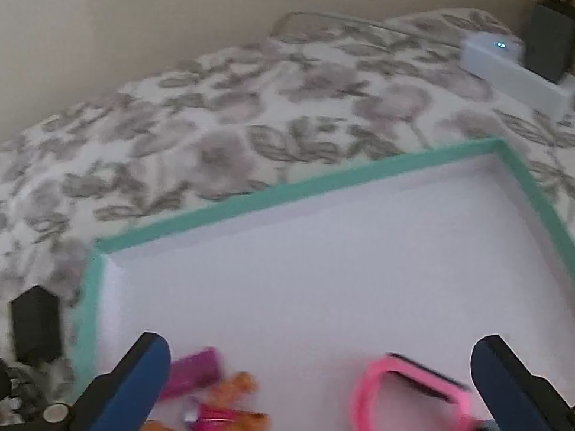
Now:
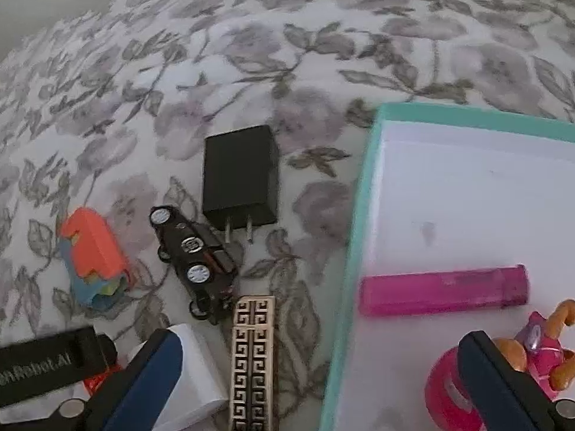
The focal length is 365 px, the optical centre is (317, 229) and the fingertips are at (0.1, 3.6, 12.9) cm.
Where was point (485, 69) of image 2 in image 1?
[202, 162]
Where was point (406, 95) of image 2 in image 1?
[128, 222]
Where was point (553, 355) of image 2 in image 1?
[212, 424]
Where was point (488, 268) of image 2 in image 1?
[184, 357]
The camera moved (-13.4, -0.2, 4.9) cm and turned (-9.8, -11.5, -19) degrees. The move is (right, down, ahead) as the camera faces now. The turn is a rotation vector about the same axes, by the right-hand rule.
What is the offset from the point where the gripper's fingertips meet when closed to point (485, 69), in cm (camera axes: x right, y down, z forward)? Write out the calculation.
In image 1: (202, 162)
Lens distortion: too large to triangulate
Estimated depth ≈ 23.6 cm
Right of the camera ≈ 12.7 cm
Down from the camera ≈ -12.1 cm
From the fingertips = (right, down, depth) - fingertips = (12.7, -12.1, 23.6) - (0.1, 3.6, 12.9) = (12.6, -15.7, 10.7) cm
Is that point where the fingertips would close? no
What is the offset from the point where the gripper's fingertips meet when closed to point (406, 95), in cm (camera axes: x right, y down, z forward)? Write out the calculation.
In image 1: (128, 222)
Lens distortion: too large to triangulate
Estimated depth ≈ 22.3 cm
Right of the camera ≈ 5.8 cm
Down from the camera ≈ -8.8 cm
From the fingertips = (right, down, depth) - fingertips = (5.8, -8.8, 22.3) - (0.1, 3.6, 12.9) = (5.7, -12.4, 9.4) cm
Is that point where the fingertips would close? no
